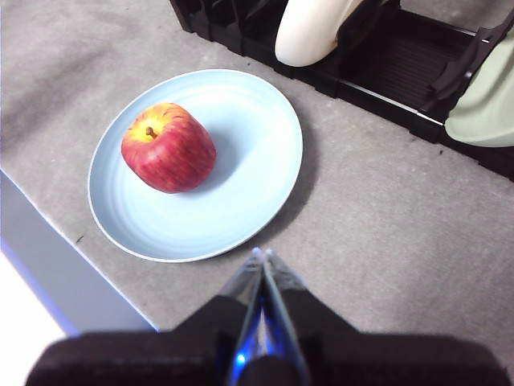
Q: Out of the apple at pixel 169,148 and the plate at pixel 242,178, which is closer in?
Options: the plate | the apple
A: the apple
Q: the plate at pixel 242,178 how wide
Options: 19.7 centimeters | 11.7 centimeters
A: 19.7 centimeters
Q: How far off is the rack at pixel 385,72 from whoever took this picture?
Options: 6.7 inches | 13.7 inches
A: 13.7 inches
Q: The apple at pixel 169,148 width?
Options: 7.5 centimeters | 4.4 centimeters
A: 7.5 centimeters
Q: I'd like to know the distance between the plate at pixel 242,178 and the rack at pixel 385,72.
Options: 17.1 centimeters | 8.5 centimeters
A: 17.1 centimeters
